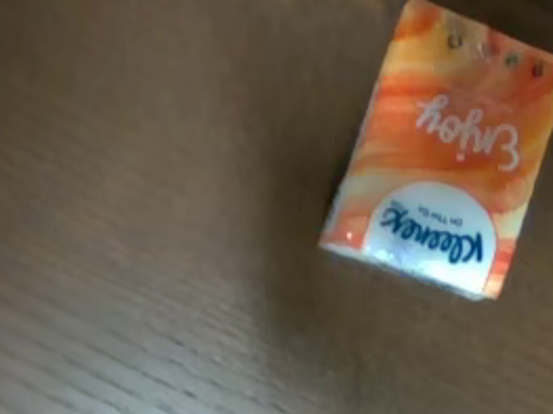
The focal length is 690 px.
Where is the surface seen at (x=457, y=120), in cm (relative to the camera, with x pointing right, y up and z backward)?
(5.1, 2.4, -18.8)

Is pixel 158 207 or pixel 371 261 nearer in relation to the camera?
pixel 371 261

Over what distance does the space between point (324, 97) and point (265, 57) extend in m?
0.02

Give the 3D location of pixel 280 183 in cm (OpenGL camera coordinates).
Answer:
(0.2, 0.7, -21.6)

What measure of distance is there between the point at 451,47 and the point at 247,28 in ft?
0.22

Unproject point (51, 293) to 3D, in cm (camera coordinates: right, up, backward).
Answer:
(-6.5, -2.6, -21.5)

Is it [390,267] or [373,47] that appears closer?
[390,267]

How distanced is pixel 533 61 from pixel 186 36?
0.347ft

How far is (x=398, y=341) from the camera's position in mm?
209

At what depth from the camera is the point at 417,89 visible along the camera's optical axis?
191 millimetres

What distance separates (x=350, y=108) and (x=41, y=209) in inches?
3.83

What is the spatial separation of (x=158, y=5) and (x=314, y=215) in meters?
0.08

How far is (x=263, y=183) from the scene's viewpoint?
0.22 m

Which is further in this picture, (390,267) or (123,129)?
(123,129)

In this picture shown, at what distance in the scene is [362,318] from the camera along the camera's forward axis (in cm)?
21.0

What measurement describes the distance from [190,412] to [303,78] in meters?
0.11

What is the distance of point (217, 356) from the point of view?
211mm

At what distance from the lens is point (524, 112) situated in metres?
0.19

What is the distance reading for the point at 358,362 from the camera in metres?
0.21

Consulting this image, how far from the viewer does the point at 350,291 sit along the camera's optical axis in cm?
21.1

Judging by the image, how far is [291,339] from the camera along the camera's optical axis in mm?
210
